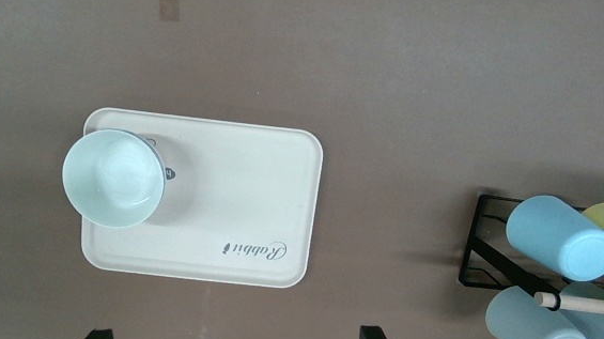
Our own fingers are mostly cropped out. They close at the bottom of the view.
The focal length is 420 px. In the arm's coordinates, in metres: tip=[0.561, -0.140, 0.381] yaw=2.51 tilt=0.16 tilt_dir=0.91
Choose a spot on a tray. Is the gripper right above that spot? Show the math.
Tray: at (242, 196)
Where the gripper would land: (258, 154)
Gap right in the image ≈ -0.023 m
Gap up in the image ≈ -0.055 m
Image right, in the arm's axes = (cos(yaw), sin(yaw)) = (cos(2.51), sin(2.51)) = (-0.807, 0.590)
Image up, in the arm's axes = (-sin(yaw), cos(yaw)) = (-0.590, -0.807)
Move = gap right × image right + gap up × image up = -0.023 × (-0.807, 0.590) + (-0.055) × (-0.590, -0.807) = (0.051, 0.031) m
Goal = tip + move = (0.561, -0.140) + (0.051, 0.031) = (0.612, -0.109) m
Length of the move = √(0.051² + 0.031²) = 0.060 m
Lined up (within 0.02 m)? 0.060 ≥ 0.02, so no
